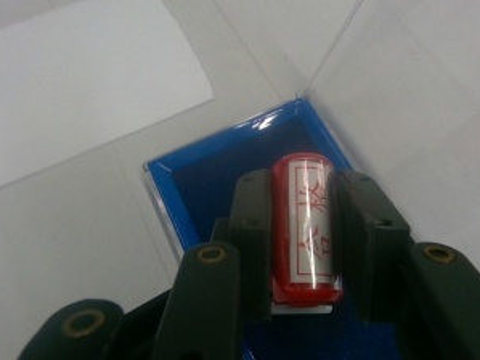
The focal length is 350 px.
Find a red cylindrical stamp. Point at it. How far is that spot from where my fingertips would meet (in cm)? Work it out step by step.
Where the fingertips would meet: pixel (299, 199), depth ≈ 11.2 cm
Red cylindrical stamp: pixel (307, 285), depth ≈ 8.7 cm
Forward = object depth - fingertip depth = 8.7 - 11.2 = -2.5 cm
Right of the fingertips ≈ 0.0 cm
Down from the fingertips ≈ 2.0 cm
Total distance = sqrt(forward^2 + right^2 + down^2) = sqrt((-2.5)^2 + 0.0^2 + 2.0^2) = 3.2 cm
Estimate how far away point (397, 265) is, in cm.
7.5
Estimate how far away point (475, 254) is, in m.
0.16
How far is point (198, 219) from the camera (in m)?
0.15
